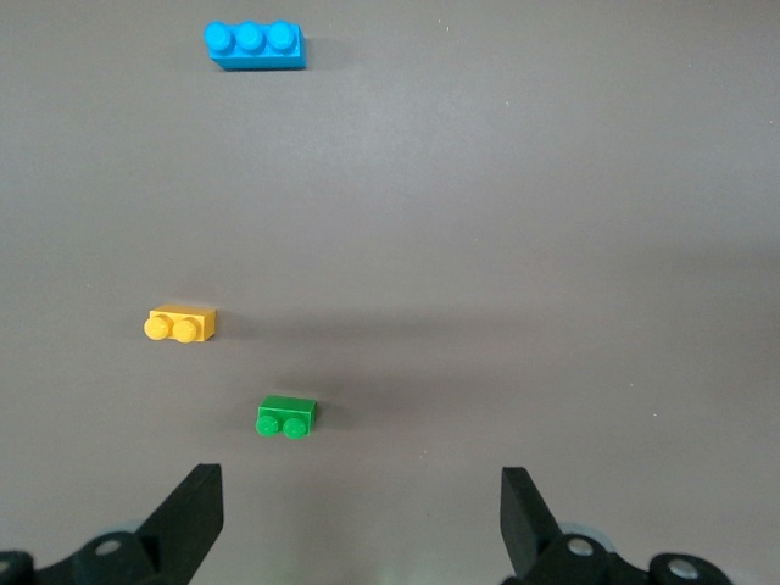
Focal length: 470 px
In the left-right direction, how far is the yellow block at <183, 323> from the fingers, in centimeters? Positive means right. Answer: -22.6
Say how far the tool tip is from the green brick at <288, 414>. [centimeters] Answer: 41.9
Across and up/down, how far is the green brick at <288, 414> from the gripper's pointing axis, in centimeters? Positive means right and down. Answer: (-11.6, 11.1)
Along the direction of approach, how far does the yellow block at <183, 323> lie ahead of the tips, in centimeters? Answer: 36.5
